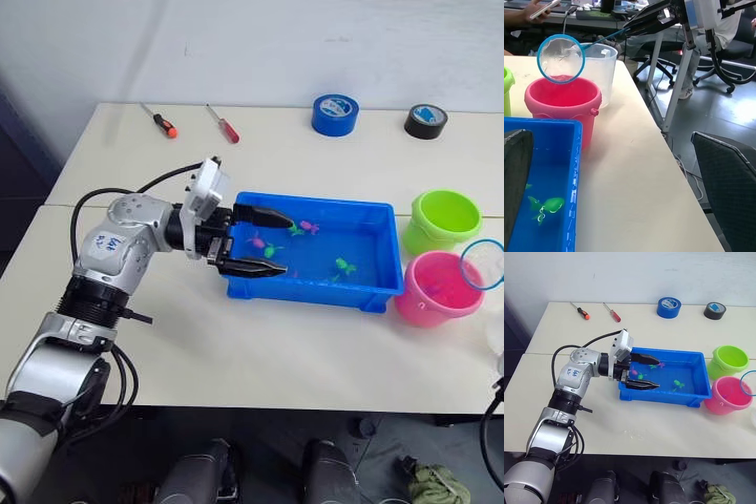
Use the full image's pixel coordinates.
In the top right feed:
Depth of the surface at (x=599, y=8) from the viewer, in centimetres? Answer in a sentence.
The surface at (x=599, y=8) has a depth from the camera of 121.0 centimetres.

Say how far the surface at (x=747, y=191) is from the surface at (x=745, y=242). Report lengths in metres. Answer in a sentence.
The surface at (x=747, y=191) and the surface at (x=745, y=242) are 0.014 metres apart.

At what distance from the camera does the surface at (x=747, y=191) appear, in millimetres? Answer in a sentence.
Looking through the camera, the surface at (x=747, y=191) is about 68 millimetres away.

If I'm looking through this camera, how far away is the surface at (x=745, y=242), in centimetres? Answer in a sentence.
Along the camera's viewing axis, the surface at (x=745, y=242) is 6.9 centimetres out.

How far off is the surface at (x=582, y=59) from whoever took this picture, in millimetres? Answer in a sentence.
The depth of the surface at (x=582, y=59) is 338 millimetres.

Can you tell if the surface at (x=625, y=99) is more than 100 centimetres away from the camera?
no

